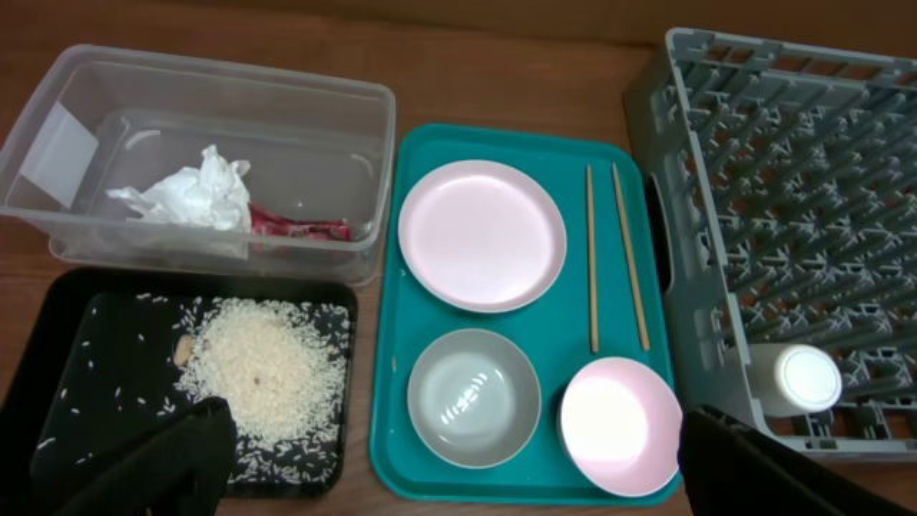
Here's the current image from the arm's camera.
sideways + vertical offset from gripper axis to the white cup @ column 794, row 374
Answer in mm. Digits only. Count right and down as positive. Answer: 290, 193
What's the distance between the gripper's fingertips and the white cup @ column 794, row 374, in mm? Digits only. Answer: 426
